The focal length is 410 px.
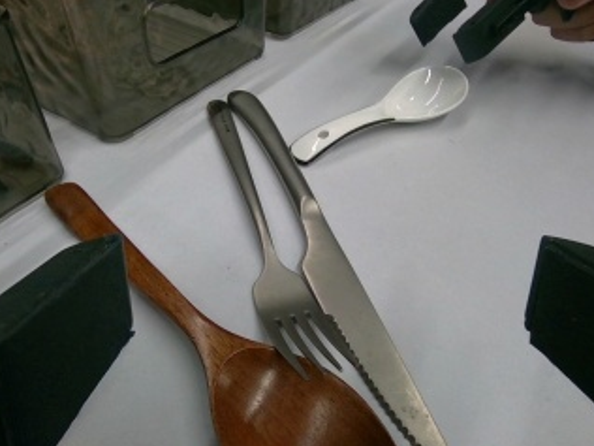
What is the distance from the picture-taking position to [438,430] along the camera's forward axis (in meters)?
0.134

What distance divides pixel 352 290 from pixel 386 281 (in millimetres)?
18

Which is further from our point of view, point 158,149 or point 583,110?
point 583,110

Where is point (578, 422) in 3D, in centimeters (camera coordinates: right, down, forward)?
(9.7, 6.9, 14.2)

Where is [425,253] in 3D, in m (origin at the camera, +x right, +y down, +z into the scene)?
(0.059, 0.014, 0.188)

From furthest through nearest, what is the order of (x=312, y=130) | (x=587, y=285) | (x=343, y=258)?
(x=312, y=130) > (x=343, y=258) > (x=587, y=285)

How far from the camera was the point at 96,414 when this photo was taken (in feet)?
0.417

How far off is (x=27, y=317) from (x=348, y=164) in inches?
7.47

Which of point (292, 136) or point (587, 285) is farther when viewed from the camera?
point (292, 136)

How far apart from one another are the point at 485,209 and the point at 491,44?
116mm

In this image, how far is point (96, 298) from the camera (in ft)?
0.230

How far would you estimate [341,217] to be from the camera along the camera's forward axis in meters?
0.198

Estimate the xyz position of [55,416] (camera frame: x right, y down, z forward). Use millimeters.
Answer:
(-37, 30, 61)

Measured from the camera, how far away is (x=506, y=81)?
31.7 centimetres

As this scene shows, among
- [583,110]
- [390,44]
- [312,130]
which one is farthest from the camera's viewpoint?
[390,44]

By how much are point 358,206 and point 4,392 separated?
171 mm

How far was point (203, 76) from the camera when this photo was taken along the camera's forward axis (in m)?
0.255

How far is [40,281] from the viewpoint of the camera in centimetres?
6.4

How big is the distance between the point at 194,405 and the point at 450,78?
0.246 meters

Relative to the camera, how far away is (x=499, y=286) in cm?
17.9

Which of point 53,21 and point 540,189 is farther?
point 540,189

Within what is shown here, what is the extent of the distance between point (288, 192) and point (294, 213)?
0.044 feet

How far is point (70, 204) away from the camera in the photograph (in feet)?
0.580
